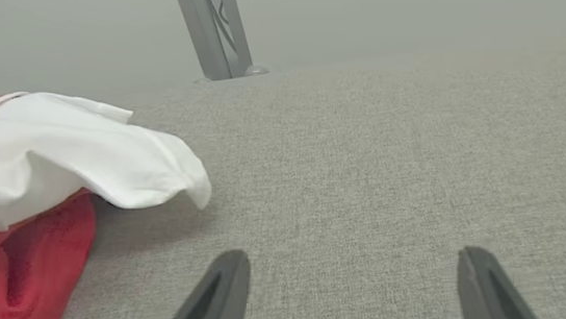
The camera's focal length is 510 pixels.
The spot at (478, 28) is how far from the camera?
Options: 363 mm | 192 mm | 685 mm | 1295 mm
685 mm
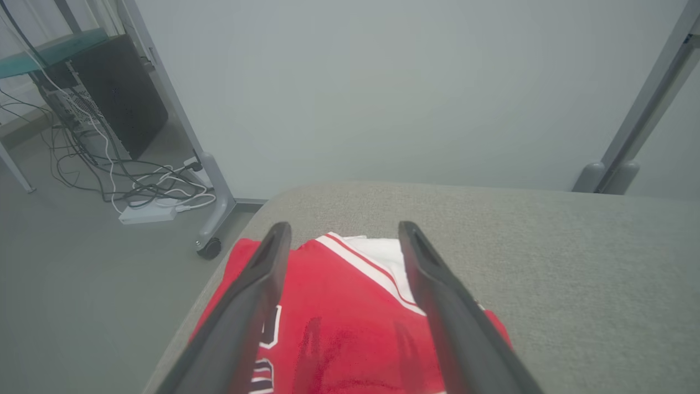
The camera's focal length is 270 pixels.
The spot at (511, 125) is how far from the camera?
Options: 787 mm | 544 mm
544 mm
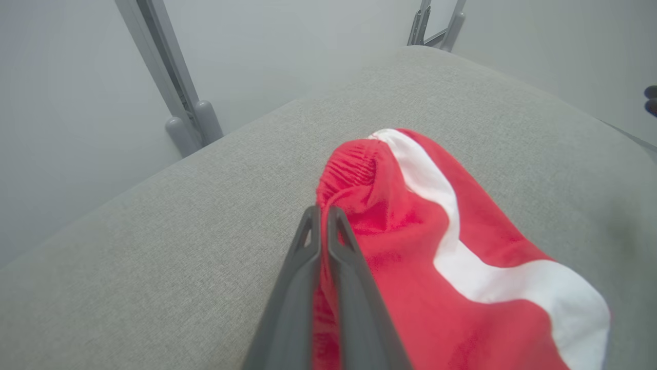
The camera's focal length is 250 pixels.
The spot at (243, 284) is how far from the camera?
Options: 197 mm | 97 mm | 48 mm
197 mm
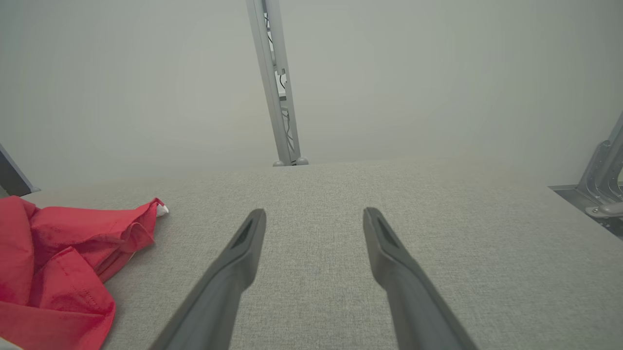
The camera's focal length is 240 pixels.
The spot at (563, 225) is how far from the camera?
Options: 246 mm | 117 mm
246 mm
